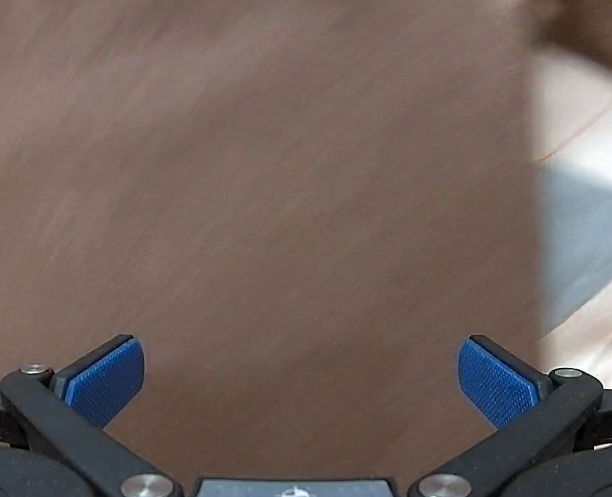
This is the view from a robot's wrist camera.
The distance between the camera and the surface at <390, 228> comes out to 20.4 centimetres.
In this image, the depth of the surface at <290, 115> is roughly 22.1 centimetres.
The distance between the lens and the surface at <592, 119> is 20.2 centimetres.
